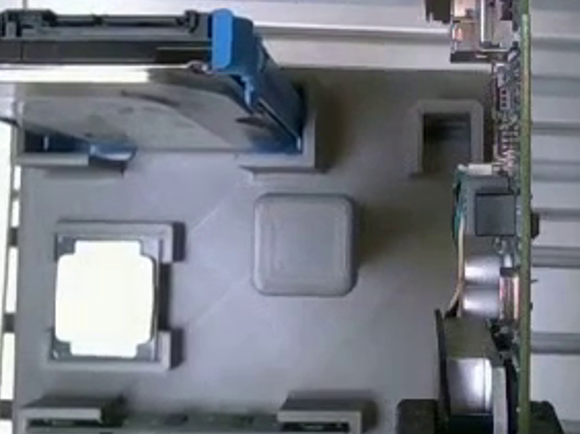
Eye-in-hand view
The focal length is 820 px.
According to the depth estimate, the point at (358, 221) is 35cm from the camera.
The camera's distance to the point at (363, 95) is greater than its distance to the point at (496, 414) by 23cm.
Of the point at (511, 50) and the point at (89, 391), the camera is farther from the point at (89, 391).
